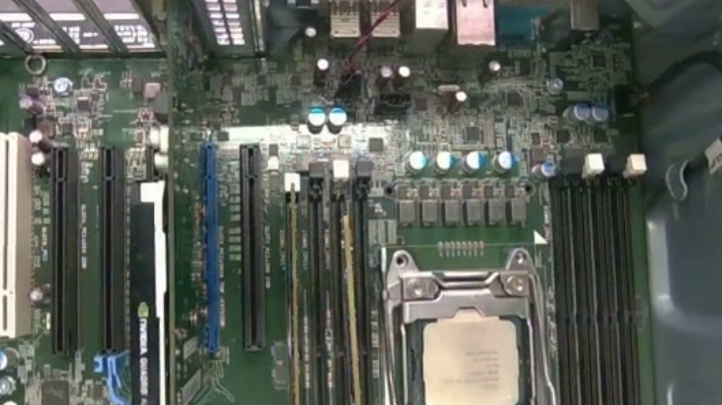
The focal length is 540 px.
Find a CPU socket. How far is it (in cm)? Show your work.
Position in the image: (472, 367)
Edge pixels: (384, 360), (548, 359)
Span in pixels = √((548 − 384)² + (360 − 359)²) = 164 px
True span ≈ 7.5 cm
Distance = focal length × true span ÷ span in pixels = 540 × 7.5 ÷ 164 = 24.7 cm
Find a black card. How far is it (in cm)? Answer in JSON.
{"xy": [148, 321], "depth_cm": 17.1}
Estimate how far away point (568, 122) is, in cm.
25.7
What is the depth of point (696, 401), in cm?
22.9
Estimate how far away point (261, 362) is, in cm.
24.0
